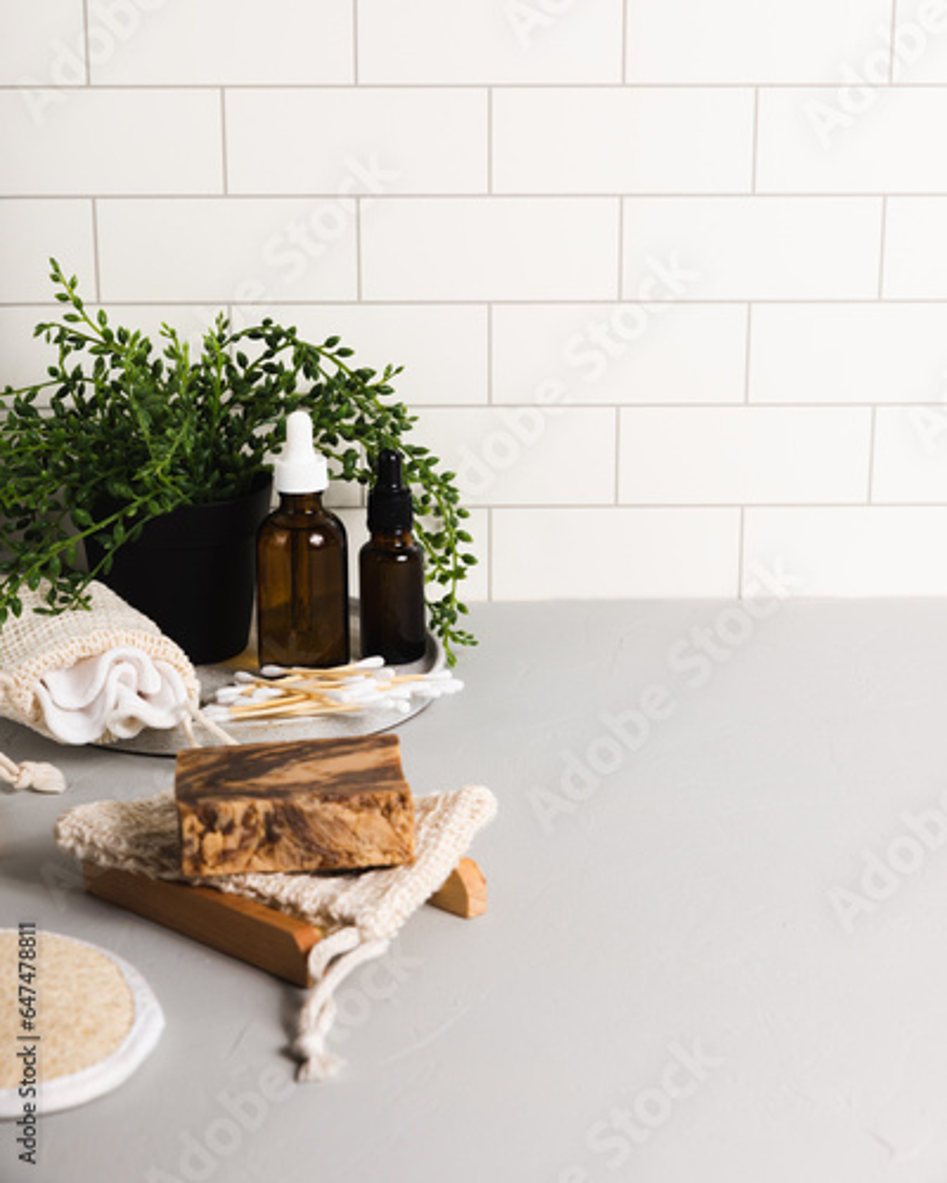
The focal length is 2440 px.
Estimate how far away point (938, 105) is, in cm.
111.1
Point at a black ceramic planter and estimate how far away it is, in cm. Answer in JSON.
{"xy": [195, 573], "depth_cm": 103.8}
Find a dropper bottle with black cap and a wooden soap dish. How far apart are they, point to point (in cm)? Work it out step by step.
Dropper bottle with black cap: at (391, 571), depth ≈ 104.4 cm
Wooden soap dish: at (254, 916), depth ≈ 81.8 cm
Difference in the image plane ≈ 12.4 cm
Depth difference = 104.4 − 81.8 = 22.6 cm
Distance = √(difference in the image plane² + depth difference²) = √(12.4² + 22.6²) = 25.8 cm
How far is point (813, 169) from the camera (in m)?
1.117
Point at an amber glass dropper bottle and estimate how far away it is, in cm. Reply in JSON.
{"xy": [301, 561], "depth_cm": 102.4}
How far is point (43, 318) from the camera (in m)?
1.122
